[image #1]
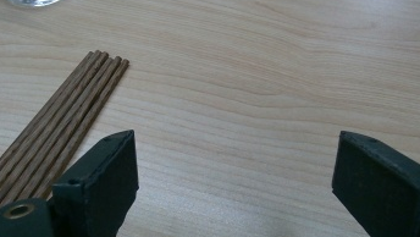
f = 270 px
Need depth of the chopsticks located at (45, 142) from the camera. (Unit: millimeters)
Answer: approx. 154 mm
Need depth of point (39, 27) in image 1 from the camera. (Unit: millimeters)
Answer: approx. 217 mm
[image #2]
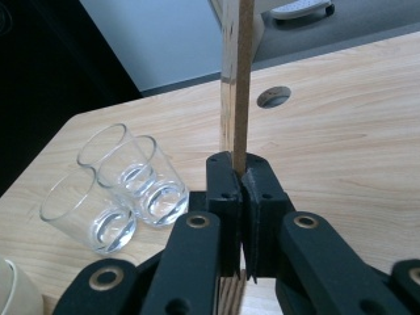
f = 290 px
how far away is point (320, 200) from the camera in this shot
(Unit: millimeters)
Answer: approx. 263 mm
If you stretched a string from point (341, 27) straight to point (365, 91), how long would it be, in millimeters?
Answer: approx. 1483 mm
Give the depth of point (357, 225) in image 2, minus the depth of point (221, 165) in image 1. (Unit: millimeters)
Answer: 85 mm
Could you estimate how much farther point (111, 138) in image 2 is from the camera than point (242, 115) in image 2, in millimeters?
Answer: approx. 289 mm
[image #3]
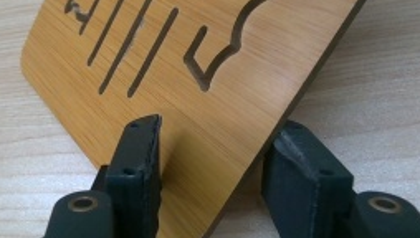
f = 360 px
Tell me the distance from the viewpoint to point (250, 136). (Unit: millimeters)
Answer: approx. 86 mm
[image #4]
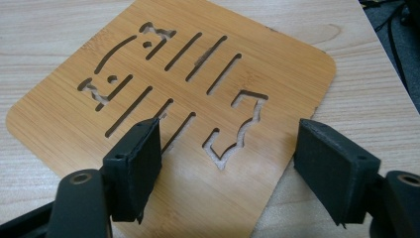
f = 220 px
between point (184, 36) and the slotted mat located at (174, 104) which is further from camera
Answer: point (184, 36)
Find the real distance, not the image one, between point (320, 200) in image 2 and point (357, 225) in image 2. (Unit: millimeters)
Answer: approx. 39 mm
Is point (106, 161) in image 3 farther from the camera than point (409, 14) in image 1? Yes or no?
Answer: no
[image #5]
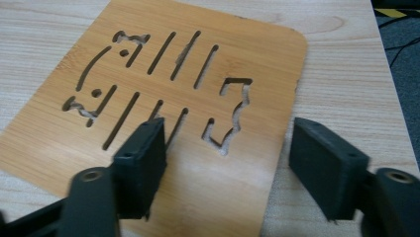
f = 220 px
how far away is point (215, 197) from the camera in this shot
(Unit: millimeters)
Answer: approx. 86 mm
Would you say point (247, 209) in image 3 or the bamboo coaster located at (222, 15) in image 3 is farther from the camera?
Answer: point (247, 209) in image 3
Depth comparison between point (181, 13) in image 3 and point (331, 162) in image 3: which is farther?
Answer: point (181, 13) in image 3
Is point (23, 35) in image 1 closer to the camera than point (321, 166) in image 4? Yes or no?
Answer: no
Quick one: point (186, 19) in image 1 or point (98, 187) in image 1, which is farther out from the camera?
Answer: point (186, 19) in image 1
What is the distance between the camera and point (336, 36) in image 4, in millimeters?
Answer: approx. 137 mm
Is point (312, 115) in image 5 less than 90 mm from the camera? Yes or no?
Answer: no
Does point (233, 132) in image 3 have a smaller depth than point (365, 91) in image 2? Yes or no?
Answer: yes
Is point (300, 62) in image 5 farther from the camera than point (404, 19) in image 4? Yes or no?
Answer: no
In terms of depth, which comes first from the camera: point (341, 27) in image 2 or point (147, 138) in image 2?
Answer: point (147, 138) in image 2
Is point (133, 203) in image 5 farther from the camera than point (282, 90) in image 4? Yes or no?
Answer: no
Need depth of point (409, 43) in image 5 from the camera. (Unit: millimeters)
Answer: approx. 871 mm
